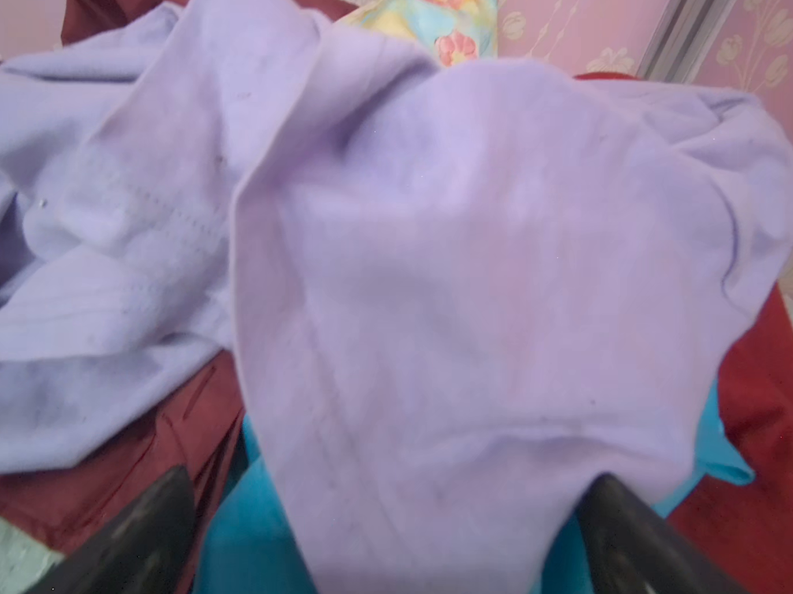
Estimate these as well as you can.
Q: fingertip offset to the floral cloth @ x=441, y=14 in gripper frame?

5.3 centimeters to the right, 11.4 centimeters up and 29.5 centimeters forward

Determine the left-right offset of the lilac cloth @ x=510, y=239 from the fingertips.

3.4 centimeters to the right

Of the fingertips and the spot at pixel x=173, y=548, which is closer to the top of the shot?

The fingertips

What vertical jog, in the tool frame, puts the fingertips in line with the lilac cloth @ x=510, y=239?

4.9 centimeters up

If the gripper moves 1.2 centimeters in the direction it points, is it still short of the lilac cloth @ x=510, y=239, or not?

Yes

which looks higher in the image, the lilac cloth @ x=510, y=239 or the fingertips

The lilac cloth @ x=510, y=239

